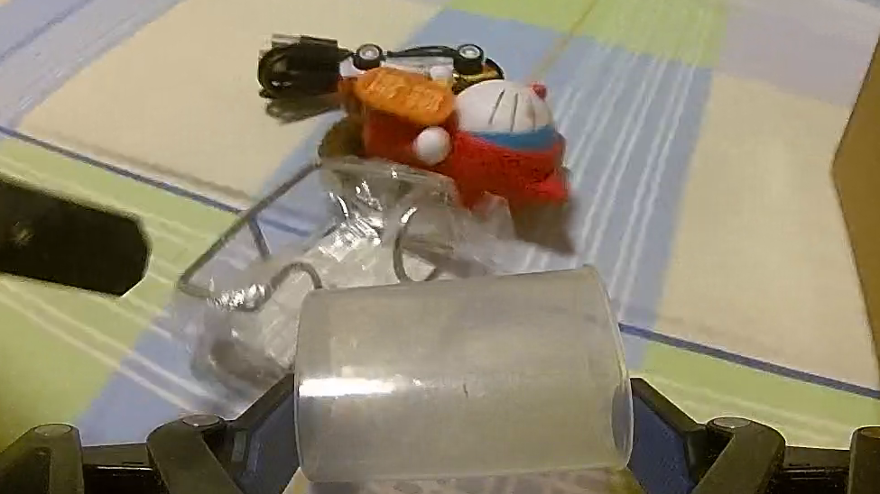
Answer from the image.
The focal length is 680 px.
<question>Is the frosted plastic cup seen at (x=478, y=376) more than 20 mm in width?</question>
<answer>yes</answer>
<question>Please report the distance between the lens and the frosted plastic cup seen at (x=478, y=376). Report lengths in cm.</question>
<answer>12.4 cm</answer>
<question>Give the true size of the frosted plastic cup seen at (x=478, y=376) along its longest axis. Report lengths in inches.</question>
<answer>2.5 in</answer>
